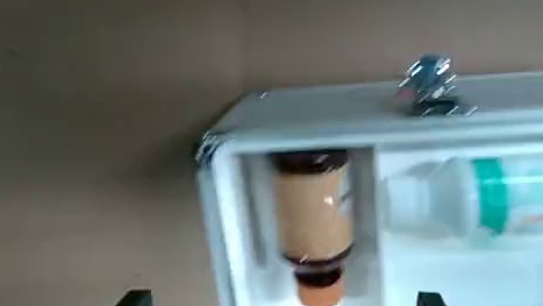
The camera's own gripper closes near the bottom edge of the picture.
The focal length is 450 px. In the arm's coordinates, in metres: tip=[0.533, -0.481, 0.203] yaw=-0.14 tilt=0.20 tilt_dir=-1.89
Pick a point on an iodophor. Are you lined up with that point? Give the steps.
Iodophor: at (316, 210)
Going straight down, the gripper lands at: (303, 199)
Error right in the picture ~ 0.007 m
Error up in the picture ~ -0.006 m
Picture right, in the arm's axes = (cos(yaw), sin(yaw)) = (cos(-0.14), sin(-0.14)) = (0.990, -0.140)
Picture up, in the arm's axes = (-sin(yaw), cos(yaw)) = (0.140, 0.990)
Move = error right * picture right + error up * picture up = 0.007 * (0.990, -0.140) + (-0.006) * (0.140, 0.990) = (0.006, -0.007) m
Target = tip + move = (0.533, -0.481) + (0.006, -0.007) = (0.539, -0.488) m
Distance to move = sqrt(0.006**2 + (-0.007)**2) = 0.009 m
Lined up (within 0.02 m)? 0.009 < 0.02, so yes
